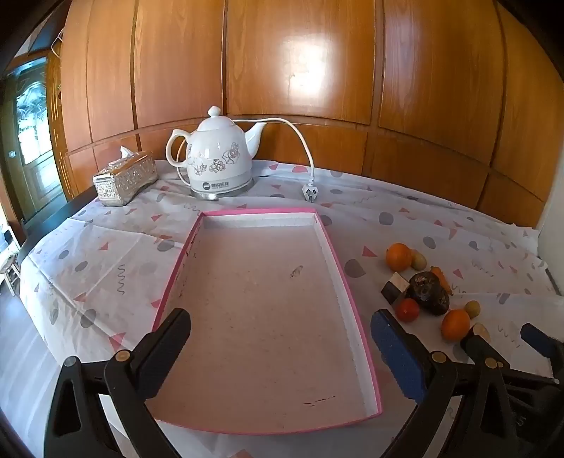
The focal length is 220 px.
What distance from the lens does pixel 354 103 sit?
0.408 metres

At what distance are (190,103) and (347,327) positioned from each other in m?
0.659

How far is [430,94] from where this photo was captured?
1.068 feet

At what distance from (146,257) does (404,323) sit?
36.5 cm

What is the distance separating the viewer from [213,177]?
0.412 meters

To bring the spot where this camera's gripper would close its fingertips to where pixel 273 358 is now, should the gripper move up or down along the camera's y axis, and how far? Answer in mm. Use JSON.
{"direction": "down", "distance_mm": 68}

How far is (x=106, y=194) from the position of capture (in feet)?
1.385

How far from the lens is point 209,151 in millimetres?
383

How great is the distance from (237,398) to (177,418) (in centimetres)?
5.8

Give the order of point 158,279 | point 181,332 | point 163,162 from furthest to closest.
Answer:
1. point 163,162
2. point 158,279
3. point 181,332

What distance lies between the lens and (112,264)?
27.4 centimetres

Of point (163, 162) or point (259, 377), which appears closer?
point (259, 377)

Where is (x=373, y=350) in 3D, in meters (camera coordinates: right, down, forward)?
(0.093, 0.105, 0.184)

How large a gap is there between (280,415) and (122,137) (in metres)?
0.940

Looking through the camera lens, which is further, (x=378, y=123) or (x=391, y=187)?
(x=391, y=187)

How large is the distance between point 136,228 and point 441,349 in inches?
20.47

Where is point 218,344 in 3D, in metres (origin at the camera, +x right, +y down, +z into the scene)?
(-0.059, 0.094, 0.188)

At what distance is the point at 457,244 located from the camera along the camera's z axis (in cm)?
34.1

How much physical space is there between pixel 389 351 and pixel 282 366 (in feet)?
0.389

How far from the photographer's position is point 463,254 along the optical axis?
0.320 m

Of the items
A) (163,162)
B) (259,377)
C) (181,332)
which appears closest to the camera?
(181,332)

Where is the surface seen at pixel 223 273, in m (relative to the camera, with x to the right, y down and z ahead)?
(-0.071, 0.035, 0.264)

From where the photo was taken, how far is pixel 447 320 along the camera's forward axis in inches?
7.24

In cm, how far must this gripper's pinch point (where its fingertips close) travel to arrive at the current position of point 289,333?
8.7

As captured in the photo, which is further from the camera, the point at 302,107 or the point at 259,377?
the point at 302,107

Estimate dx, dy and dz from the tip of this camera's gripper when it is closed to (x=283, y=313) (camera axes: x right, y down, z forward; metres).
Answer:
(0.003, 0.036, 0.089)

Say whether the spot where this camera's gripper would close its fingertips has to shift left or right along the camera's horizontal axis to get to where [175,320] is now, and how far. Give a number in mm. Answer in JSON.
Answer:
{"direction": "left", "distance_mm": 48}
